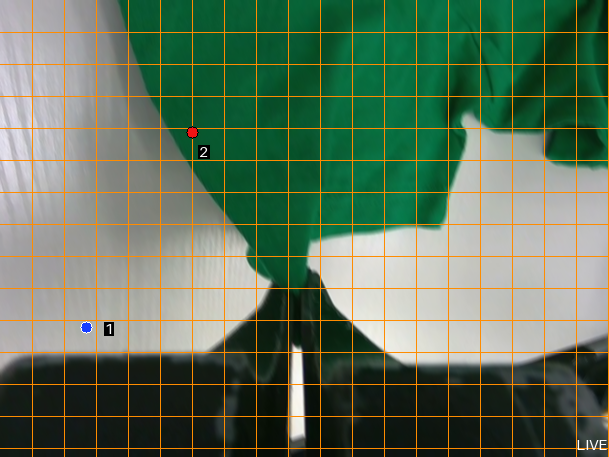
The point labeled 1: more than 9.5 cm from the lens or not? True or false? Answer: True
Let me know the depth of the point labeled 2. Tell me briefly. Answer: About 15.0 cm.
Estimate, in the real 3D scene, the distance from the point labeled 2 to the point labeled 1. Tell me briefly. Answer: Somewhere around 8.9 cm.
